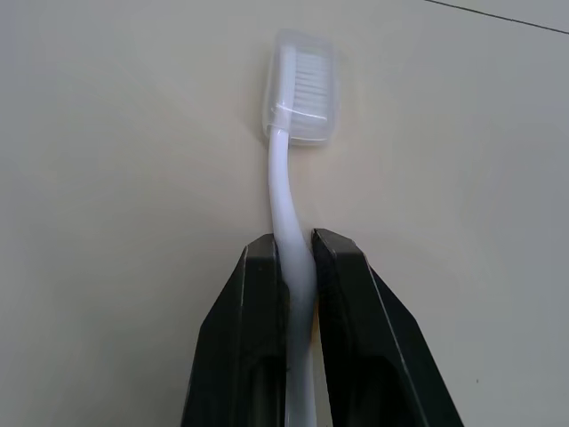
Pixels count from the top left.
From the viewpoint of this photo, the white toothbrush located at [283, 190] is 0.098 metres away.
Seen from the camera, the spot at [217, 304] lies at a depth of 0.067 metres.
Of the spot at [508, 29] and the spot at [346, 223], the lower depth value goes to the spot at [346, 223].
